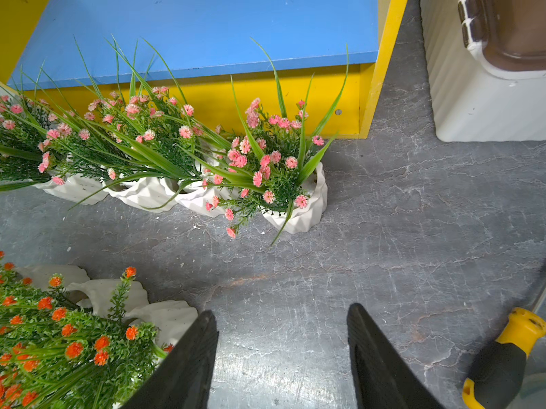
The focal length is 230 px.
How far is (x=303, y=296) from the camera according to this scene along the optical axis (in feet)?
0.98

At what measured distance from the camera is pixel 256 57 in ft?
0.77

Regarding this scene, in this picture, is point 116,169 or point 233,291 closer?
point 116,169

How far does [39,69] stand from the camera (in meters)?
0.32

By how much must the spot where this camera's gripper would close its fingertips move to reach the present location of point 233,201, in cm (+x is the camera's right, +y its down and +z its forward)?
(-3.8, -5.1, 10.8)

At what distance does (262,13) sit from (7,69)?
1.225 feet

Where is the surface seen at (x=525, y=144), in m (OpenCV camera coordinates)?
(0.323, -0.072, 0.285)

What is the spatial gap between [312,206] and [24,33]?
1.586 feet

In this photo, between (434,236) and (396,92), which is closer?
(434,236)

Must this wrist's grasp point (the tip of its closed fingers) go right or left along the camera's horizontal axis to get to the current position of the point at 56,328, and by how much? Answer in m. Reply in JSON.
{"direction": "left", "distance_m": 0.162}

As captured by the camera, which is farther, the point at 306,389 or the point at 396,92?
the point at 396,92

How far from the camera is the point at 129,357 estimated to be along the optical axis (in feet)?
0.62

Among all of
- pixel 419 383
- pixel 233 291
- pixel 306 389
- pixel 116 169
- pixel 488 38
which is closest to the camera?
pixel 419 383

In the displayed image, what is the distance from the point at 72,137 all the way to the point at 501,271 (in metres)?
0.48

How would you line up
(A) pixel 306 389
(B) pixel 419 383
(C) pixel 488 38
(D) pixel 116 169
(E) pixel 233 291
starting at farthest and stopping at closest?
1. (E) pixel 233 291
2. (A) pixel 306 389
3. (D) pixel 116 169
4. (C) pixel 488 38
5. (B) pixel 419 383

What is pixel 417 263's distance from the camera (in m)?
0.28

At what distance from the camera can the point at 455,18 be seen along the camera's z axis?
0.771 feet

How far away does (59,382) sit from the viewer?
0.16 metres

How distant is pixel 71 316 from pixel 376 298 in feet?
0.98

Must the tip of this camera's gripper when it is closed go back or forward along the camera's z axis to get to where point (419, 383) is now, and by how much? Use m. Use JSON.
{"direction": "back", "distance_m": 0.036}

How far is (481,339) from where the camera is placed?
24.8 centimetres

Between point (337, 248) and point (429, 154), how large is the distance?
17.4 cm

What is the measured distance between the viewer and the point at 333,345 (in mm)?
278

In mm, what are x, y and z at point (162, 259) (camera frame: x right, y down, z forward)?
(-170, 78, 359)

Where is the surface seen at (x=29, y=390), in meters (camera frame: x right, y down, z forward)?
(-0.159, 0.113, 0.155)

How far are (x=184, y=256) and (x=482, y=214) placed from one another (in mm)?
403

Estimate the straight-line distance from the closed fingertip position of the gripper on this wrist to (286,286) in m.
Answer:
0.22
